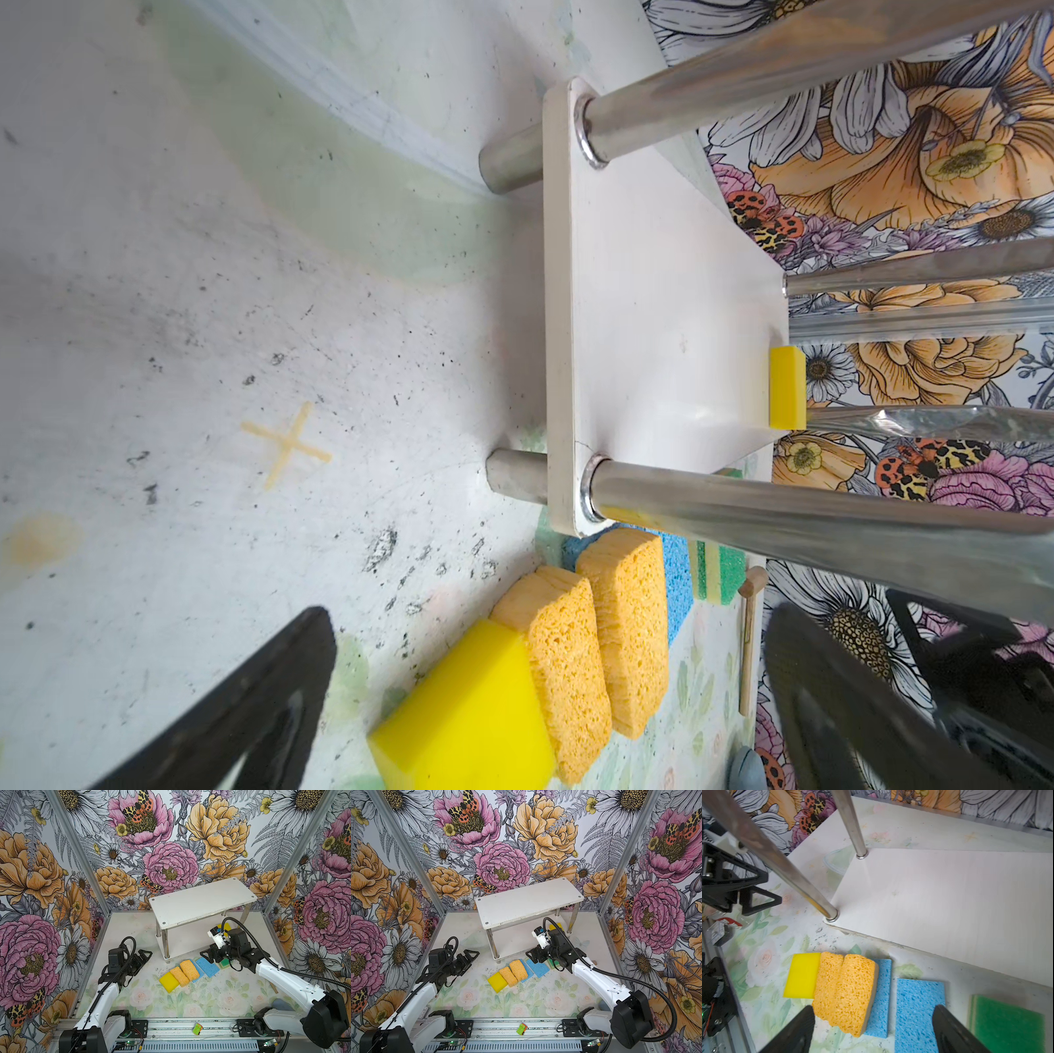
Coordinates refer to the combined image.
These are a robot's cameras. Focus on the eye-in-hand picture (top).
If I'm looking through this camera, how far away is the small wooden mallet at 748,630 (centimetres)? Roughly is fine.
Somewhere near 62 cm.
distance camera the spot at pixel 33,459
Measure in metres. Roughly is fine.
0.12 m from the camera.
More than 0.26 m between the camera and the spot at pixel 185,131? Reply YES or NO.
NO
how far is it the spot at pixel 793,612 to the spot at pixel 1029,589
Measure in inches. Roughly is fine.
Around 3 in, point to point.
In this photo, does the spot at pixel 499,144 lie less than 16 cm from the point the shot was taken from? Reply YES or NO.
NO
